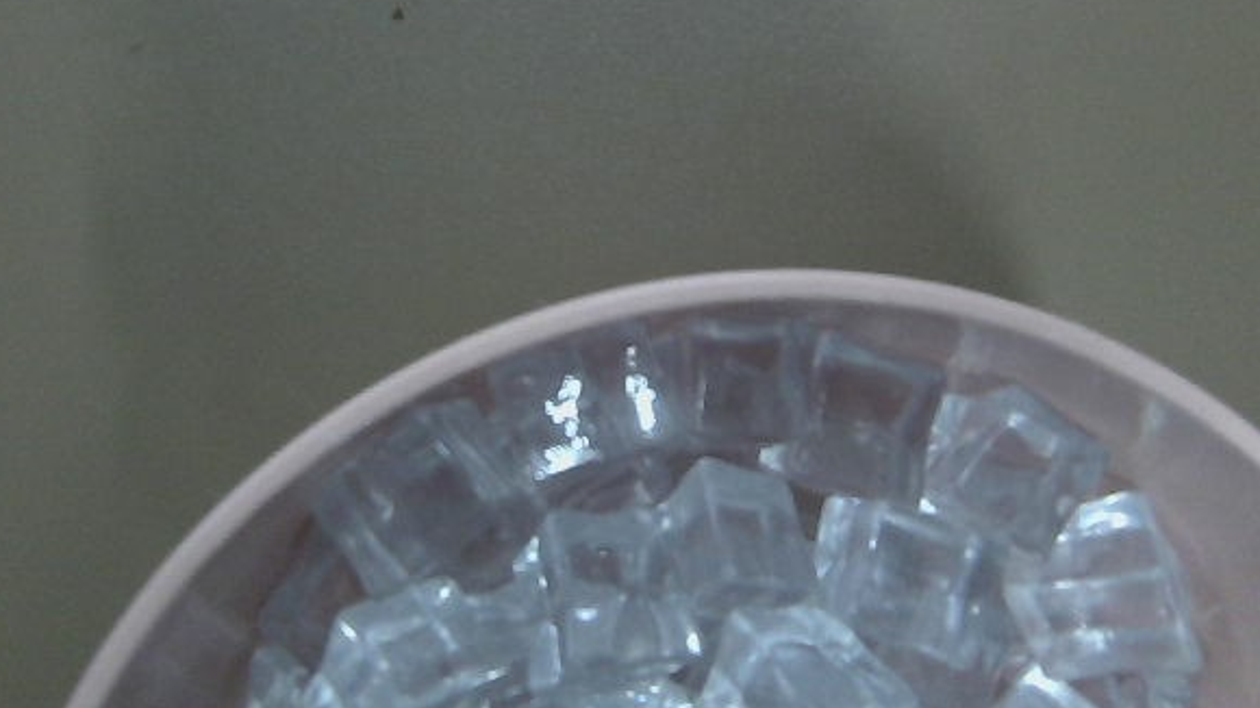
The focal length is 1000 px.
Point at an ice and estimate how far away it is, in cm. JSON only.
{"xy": [1013, 468], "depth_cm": 16.0}
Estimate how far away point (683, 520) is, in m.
0.158
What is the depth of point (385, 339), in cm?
21.8
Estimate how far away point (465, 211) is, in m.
0.217
